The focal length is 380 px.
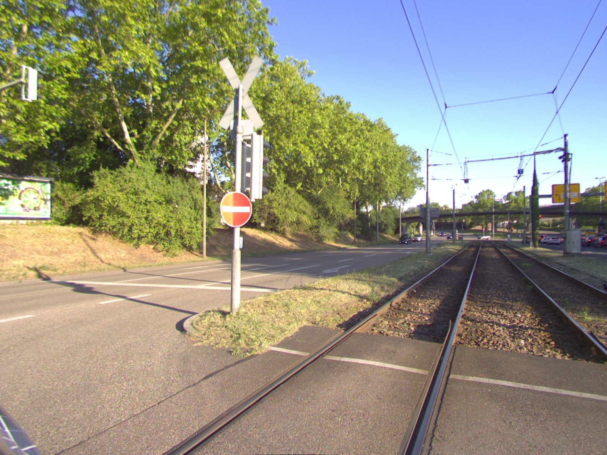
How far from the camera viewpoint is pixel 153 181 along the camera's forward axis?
24327 mm

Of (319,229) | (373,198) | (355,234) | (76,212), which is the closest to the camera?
(76,212)

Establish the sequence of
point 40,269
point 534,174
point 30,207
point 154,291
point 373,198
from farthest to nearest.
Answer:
point 373,198 > point 534,174 > point 30,207 > point 40,269 > point 154,291

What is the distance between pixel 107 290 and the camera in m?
11.3

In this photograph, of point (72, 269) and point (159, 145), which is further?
point (159, 145)

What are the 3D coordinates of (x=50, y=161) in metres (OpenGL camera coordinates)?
(-24.00, 6.09, -35.51)

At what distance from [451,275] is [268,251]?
2017 centimetres

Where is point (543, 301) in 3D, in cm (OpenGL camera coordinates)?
(596, -178, -948)

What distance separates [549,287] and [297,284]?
8.20 metres

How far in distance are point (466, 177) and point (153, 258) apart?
72.5 ft

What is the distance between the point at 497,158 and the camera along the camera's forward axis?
90.5ft

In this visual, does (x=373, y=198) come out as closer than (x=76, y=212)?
No

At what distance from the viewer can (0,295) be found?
35.1 feet

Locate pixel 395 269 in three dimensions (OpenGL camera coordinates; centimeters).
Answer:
(384, -172, -1591)

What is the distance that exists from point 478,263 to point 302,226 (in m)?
23.0

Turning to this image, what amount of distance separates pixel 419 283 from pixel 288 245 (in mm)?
28655

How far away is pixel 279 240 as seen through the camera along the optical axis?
136ft

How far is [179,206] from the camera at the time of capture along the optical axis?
83.5ft

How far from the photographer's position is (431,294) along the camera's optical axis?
10750 millimetres

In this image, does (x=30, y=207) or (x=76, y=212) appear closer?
(x=30, y=207)

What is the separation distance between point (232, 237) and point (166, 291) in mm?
24301

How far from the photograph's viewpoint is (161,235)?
24163mm

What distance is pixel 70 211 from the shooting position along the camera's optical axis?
27.4 m
